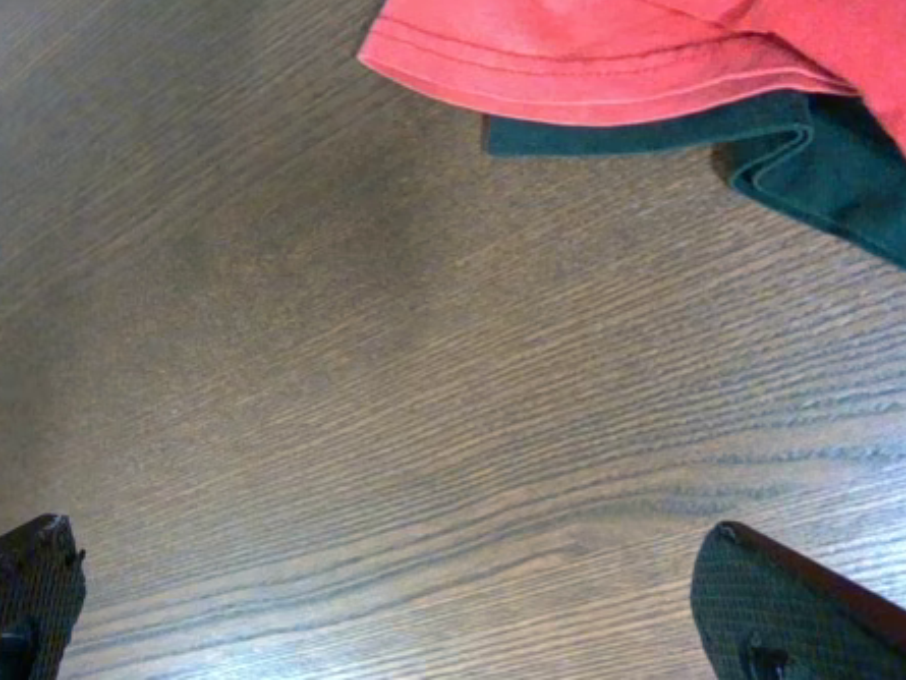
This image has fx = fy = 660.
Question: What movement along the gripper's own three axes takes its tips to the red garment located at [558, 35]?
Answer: Right 2.1 inches, up 2.5 inches and forward 6.2 inches.

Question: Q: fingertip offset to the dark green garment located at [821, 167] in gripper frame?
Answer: Right 4.9 inches, up 1.2 inches and forward 4.6 inches.

